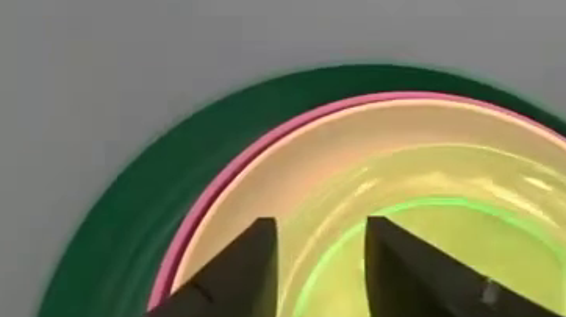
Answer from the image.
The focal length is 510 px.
TCP to the small green plate located at (x=499, y=253), side/vertical/depth components? Use cm. Leave out the unit. Count right and down and forward as positive. -> 7.3, 4.5, 6.3
